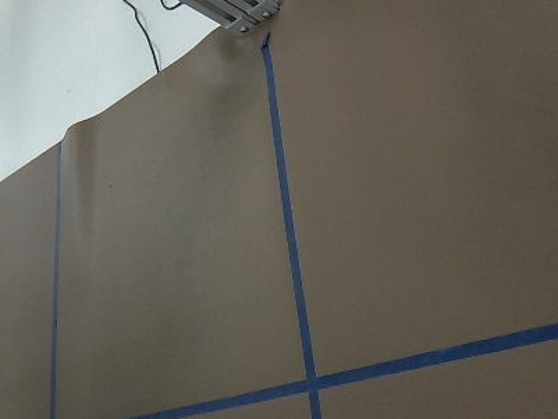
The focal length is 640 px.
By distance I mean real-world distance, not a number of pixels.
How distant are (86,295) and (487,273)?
0.511 m

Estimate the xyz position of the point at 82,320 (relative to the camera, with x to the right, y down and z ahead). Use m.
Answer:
(-0.236, 0.134, 0.786)

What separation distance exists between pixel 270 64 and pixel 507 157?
0.280m

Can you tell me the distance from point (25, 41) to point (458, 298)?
1.155 meters

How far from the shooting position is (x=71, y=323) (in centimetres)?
80.1

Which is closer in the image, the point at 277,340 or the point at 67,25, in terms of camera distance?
the point at 277,340

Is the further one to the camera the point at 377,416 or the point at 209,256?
the point at 209,256

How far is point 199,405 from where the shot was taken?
62.6 cm

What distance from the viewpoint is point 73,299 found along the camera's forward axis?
0.810 metres

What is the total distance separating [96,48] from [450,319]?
0.864m

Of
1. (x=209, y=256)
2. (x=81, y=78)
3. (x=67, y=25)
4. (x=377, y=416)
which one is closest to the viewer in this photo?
(x=377, y=416)

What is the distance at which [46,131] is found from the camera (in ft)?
3.863

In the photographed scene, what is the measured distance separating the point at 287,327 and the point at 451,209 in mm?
182

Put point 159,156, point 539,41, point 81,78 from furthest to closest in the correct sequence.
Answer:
point 81,78
point 159,156
point 539,41

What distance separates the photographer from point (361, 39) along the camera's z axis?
580 mm

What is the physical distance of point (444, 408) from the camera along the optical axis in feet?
1.515

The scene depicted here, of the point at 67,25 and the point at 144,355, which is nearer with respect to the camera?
the point at 144,355

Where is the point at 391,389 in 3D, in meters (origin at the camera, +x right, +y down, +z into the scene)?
(0.085, 0.135, 0.492)

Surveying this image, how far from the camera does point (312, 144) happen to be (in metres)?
0.596

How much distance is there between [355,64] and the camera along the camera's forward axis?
1.900ft

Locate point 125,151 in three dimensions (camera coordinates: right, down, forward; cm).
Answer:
(-19.0, -7.3, 79.9)

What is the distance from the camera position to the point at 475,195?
477mm

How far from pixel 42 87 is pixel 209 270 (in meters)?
0.748
